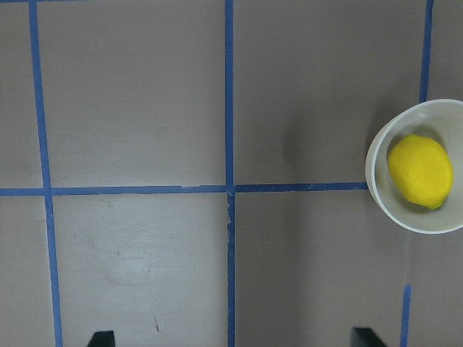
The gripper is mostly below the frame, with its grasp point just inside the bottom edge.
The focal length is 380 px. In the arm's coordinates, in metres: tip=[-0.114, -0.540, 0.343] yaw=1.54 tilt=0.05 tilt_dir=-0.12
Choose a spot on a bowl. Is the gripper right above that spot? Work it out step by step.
Bowl: pixel (430, 116)
Spot straight below the gripper: (211, 202)
Error right in the image ~ 0.265 m
Error up in the image ~ 0.108 m
Image right, in the arm's axes = (cos(yaw), sin(yaw)) = (cos(1.54), sin(1.54)) = (0.031, 1.000)
Image up, in the arm's axes = (-sin(yaw), cos(yaw)) = (-1.000, 0.031)
Move = error right * image right + error up * image up = 0.265 * (0.031, 1.000) + 0.108 * (-1.000, 0.031) = (-0.100, 0.268) m
New position = tip + move = (-0.114, -0.540) + (-0.100, 0.268) = (-0.214, -0.272) m
Distance to move = sqrt((-0.100)**2 + 0.268**2) = 0.286 m
Lined up (within 0.02 m)? 0.286 >= 0.02, so no
